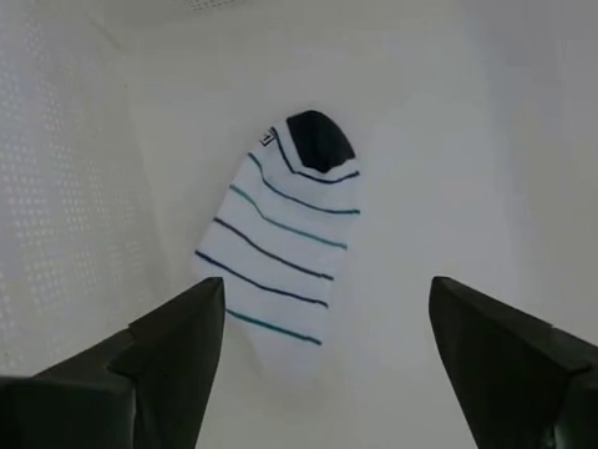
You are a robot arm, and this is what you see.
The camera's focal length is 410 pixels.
Q1. How much is the distance from the point at (257, 427) to the point at (82, 410)?
(A) 80.3 centimetres
(B) 44.2 centimetres
(C) 24.4 centimetres
(D) 13.4 centimetres
A1. (C) 24.4 centimetres

Q2. What's the camera's distance to the point at (82, 410)?
(A) 4.6 centimetres
(B) 2.5 centimetres
A2. (A) 4.6 centimetres

Q3. If I'm looking through this camera, how far away is the point at (336, 301)?
(A) 25.4 centimetres
(B) 52.3 centimetres
A3. (A) 25.4 centimetres

